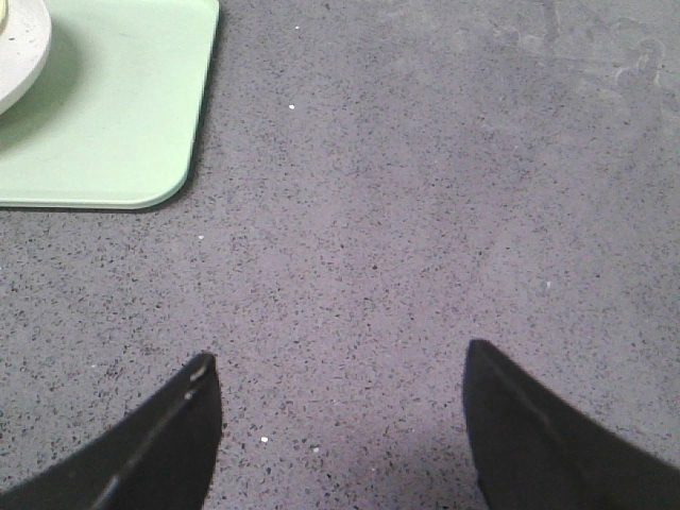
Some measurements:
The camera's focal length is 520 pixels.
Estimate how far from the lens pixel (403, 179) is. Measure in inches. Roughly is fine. approximately 15 in
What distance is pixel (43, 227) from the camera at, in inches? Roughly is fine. approximately 14 in
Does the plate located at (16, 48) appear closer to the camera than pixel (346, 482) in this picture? no
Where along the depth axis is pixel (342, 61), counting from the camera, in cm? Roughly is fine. approximately 47 cm
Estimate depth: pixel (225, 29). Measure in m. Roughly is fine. approximately 0.49 m
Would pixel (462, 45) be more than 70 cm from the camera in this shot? no
